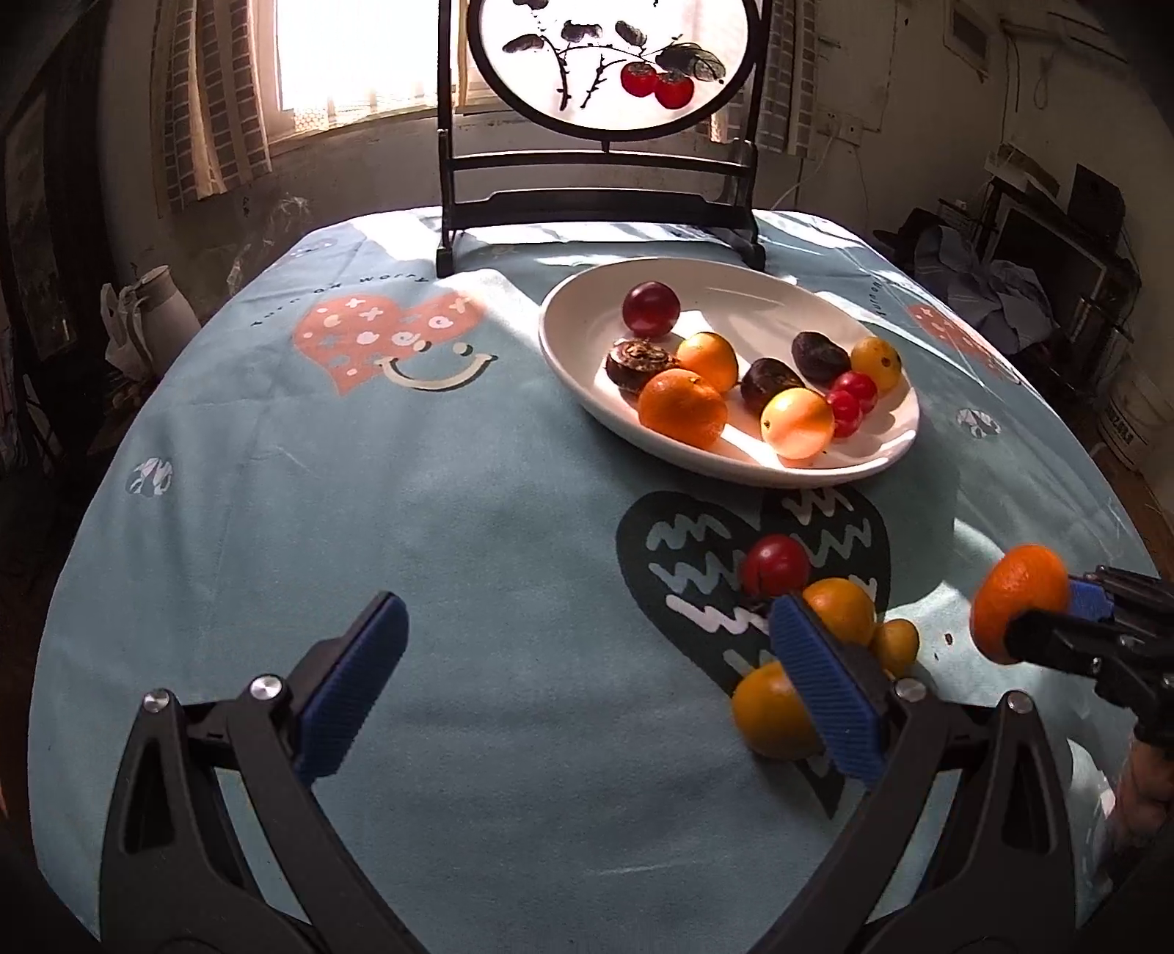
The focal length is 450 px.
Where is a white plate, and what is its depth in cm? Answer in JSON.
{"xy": [760, 312], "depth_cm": 35.0}
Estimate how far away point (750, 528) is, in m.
0.206
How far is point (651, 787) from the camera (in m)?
0.126
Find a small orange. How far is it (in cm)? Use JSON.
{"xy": [679, 405], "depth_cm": 20.4}
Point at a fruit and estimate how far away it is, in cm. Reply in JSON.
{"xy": [772, 720], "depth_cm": 12.0}
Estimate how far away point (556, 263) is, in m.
0.395
